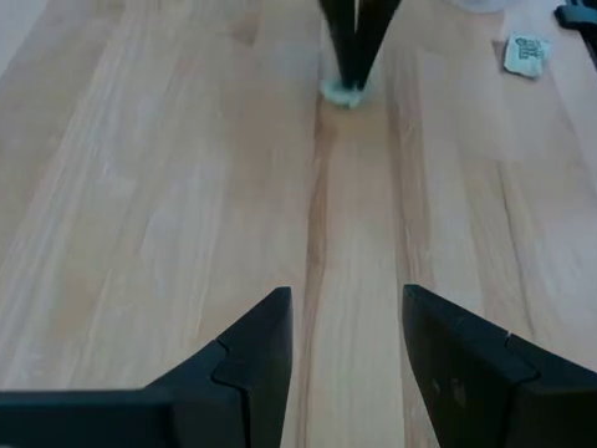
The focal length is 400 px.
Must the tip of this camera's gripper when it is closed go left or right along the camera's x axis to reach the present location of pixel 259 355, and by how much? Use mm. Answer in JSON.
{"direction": "left", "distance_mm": 19}

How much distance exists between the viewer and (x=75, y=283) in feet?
0.620

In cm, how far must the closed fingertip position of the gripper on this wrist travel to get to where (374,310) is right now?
10.1

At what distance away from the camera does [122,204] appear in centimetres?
21.3

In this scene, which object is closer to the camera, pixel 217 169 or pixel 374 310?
pixel 374 310

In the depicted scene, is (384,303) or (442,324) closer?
(442,324)

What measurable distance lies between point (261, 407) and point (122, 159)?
19.6 cm

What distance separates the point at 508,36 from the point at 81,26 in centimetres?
34.3

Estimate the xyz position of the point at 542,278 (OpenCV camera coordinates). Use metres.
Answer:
(0.142, 0.031, 0.229)

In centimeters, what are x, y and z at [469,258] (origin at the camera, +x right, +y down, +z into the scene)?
(9.8, 2.0, 22.8)

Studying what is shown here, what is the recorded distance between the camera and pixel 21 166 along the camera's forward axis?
0.216 meters

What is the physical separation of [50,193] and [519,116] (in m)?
0.315

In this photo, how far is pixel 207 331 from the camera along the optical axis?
187mm

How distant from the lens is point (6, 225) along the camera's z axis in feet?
0.651

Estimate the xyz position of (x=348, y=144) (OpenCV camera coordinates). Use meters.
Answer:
(0.032, -0.051, 0.258)

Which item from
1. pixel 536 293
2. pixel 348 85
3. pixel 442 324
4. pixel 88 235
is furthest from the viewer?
pixel 348 85

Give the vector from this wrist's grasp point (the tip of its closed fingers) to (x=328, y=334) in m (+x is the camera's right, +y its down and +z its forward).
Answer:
(0.002, 0.033, 0.085)

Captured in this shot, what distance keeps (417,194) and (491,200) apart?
0.051 meters

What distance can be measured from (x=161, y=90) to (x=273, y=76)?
7.5 cm

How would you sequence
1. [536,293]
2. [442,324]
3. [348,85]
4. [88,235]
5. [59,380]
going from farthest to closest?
[348,85]
[536,293]
[88,235]
[59,380]
[442,324]

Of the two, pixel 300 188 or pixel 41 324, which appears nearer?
pixel 41 324

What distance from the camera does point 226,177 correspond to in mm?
232

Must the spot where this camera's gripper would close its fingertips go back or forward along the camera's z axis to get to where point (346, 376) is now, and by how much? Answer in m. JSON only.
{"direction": "forward", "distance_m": 0.076}

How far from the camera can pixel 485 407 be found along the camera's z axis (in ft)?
0.214

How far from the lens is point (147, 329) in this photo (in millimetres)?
184

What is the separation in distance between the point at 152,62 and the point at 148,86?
2.3 cm

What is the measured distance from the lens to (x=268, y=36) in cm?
30.1
